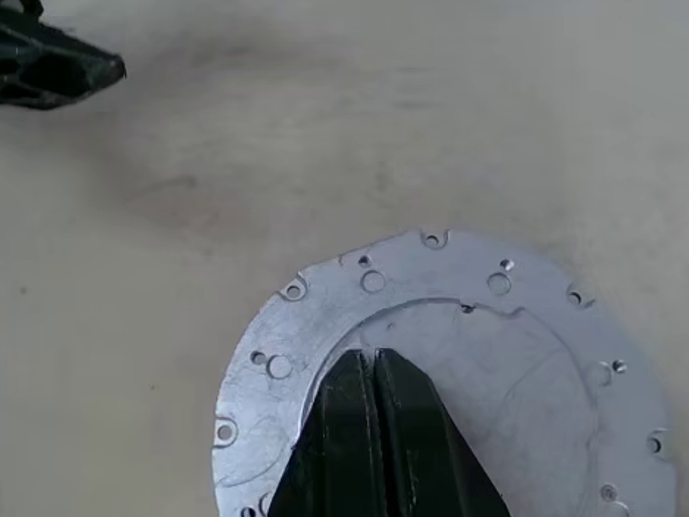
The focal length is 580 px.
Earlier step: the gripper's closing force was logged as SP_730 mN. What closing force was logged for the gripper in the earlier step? SP_730 mN
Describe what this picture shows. Dark gripper fingers are over a round grey metal disc on a plain beige surface, with another dark object at the top left corner.
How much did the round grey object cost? The photo doesn't show its price, so I can't tell.
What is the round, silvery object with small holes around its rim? It looks like a flat metal plate or cover, possibly a machine part.
how far away is the lid at (504, 403) from the camera in this shot about 105 mm
